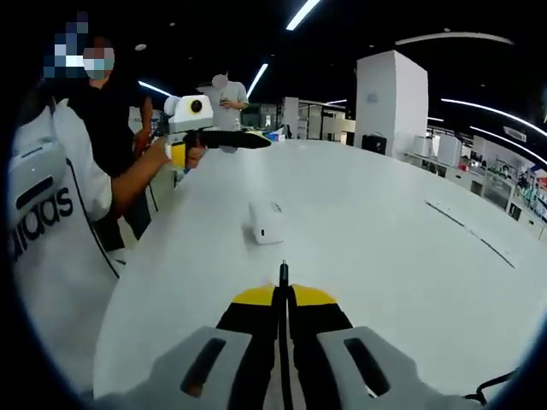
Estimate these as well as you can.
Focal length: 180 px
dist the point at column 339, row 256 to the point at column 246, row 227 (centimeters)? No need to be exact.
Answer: approx 12 cm
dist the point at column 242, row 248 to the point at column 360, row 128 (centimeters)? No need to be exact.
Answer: approx 351 cm
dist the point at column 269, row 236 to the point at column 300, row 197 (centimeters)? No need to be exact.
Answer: approx 16 cm
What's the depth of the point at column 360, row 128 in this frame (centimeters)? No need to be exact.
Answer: Around 296 cm.
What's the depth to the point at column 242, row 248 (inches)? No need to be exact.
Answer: 8 in or so.
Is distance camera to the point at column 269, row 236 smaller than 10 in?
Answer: yes
